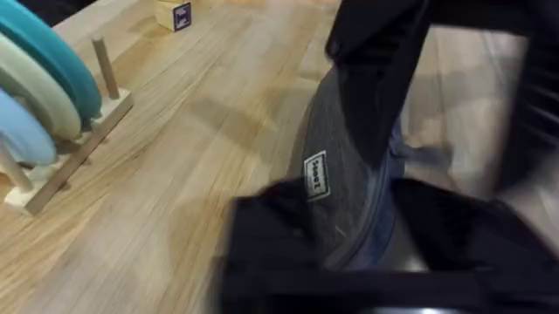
Q: Would you say pixel (100, 187) lies more than 10 centimetres from where the camera is?
A: yep
Q: Pixel (168, 155) nearer to the lens than pixel (463, 124)?
A: yep
Q: Does pixel (548, 71) lie farther from the camera than pixel (134, 204)?
A: nope
Q: Next, the distance between pixel (463, 124) and pixel (168, 155). Roughly is fine.
A: 33 centimetres
Q: Tell me if pixel (142, 13) is nearer to the camera than 20 centimetres.
A: nope
